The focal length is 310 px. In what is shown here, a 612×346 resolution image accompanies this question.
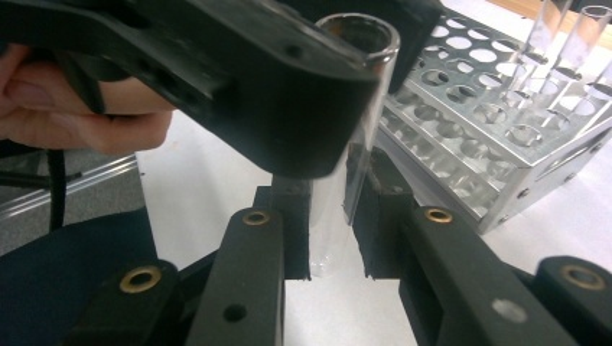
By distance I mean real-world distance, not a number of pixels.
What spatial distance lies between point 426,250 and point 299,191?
1.26 inches

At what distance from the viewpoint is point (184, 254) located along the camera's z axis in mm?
230

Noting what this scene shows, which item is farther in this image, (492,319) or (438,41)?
(438,41)

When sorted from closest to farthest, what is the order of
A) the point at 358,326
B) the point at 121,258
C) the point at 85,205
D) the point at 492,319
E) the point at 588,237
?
the point at 492,319, the point at 358,326, the point at 588,237, the point at 121,258, the point at 85,205

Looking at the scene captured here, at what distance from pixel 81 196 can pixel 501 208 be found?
53.54 inches

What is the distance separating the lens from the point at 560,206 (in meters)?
0.225

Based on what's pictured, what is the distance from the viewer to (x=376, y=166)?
0.089 metres

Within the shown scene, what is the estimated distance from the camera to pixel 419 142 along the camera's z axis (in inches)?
9.72

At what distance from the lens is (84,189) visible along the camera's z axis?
1.180m

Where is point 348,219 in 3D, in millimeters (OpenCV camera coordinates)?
(13, 14, 93)

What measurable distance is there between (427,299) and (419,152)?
199 mm

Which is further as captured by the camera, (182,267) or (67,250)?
(67,250)

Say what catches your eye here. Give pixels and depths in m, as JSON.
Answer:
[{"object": "upright test tube", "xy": [331, 215], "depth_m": 0.089}]

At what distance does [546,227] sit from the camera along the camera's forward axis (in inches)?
8.52

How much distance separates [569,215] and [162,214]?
30.6cm

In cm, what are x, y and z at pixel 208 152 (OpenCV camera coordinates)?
(-9.1, -1.9, 29.5)

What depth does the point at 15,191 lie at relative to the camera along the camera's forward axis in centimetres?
119.4

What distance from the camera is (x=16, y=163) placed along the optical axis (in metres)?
1.222
